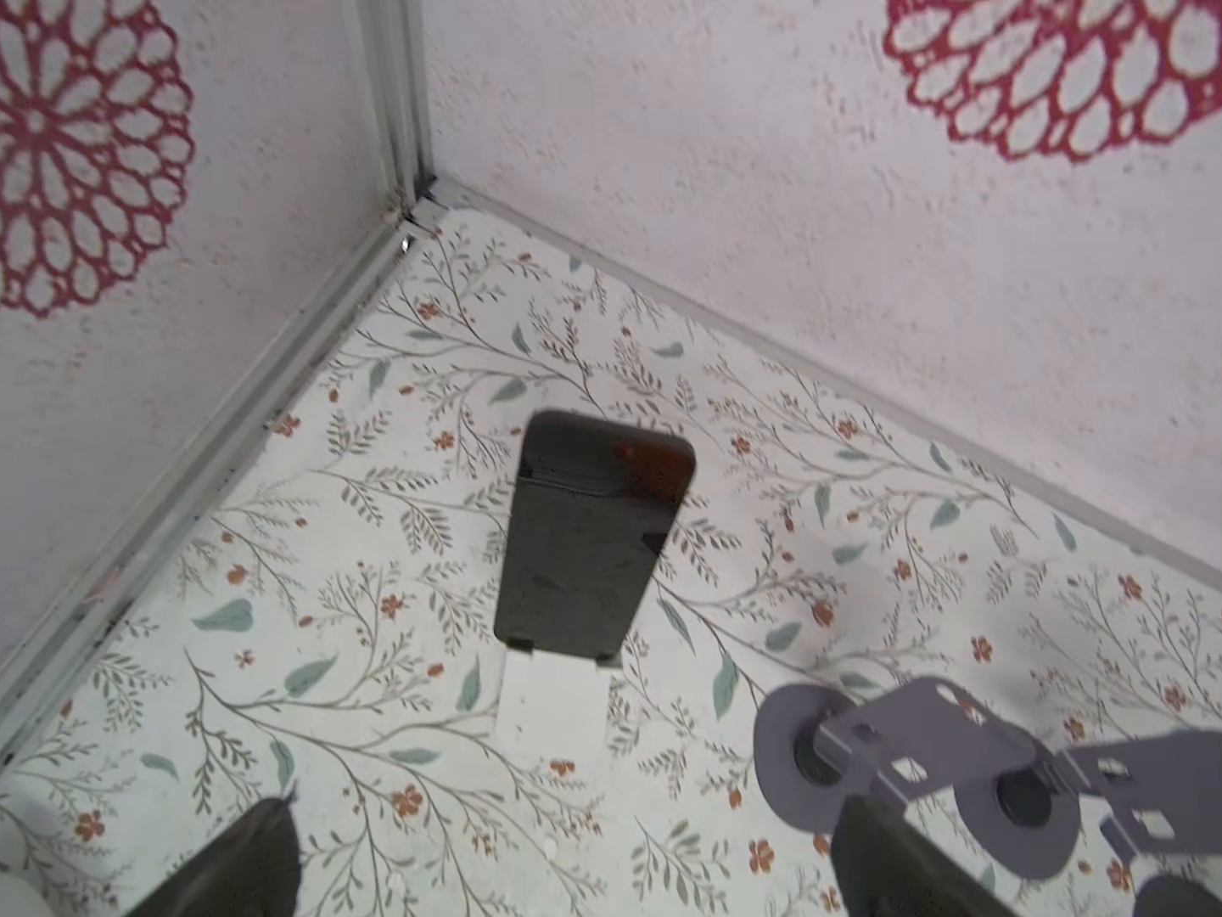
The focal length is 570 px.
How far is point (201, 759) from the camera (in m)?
0.314
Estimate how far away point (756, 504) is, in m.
0.407
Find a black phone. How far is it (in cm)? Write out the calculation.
Position in the image: (602, 479)
Edge pixels: (508, 524), (660, 552)
Size in pixels = sqrt((660 - 508)**2 + (552 - 524)**2) = 155 px
True size ~ 6.9 cm
Distance = focal length * true size / size in pixels = 570 * 6.9 / 155 = 25.4 cm
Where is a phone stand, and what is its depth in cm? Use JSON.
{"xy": [1191, 790], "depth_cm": 28.0}
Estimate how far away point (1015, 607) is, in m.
0.402
